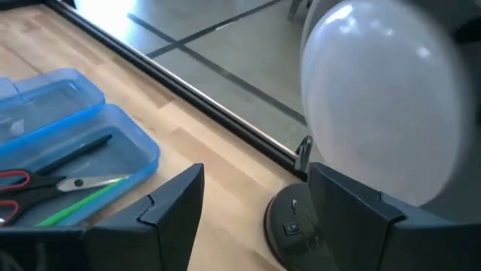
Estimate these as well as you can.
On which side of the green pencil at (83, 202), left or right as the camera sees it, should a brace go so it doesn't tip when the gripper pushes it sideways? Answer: Left
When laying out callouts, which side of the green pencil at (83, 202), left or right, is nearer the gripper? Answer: Right
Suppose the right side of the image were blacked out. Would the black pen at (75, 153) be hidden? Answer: No
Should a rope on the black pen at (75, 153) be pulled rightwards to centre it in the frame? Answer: Yes
